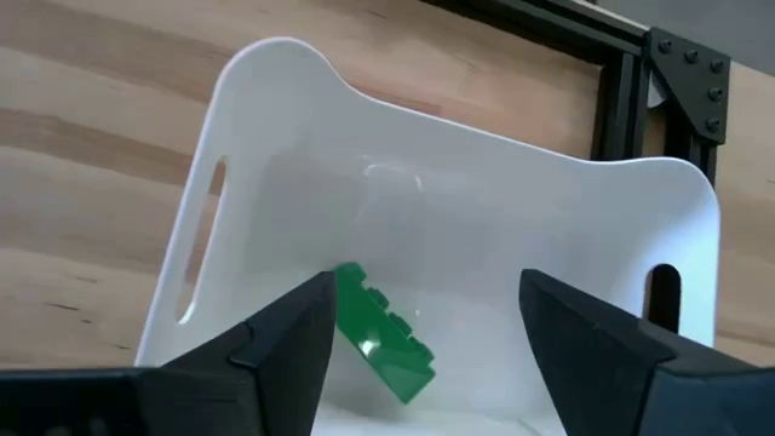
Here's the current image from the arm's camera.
> Which gripper-frame move puts the fingers right at the small green studded plastic brick located at (375,328)?
A. left 0.020 m, down 0.055 m, forward 0.056 m
B. left 0.020 m, up 0.055 m, forward 0.056 m
A. left 0.020 m, down 0.055 m, forward 0.056 m
> Compute the distance from the fingertips to the white plastic bin located at (369,183).
A. 0.220 m
B. 0.112 m
C. 0.157 m
D. 0.080 m
B. 0.112 m
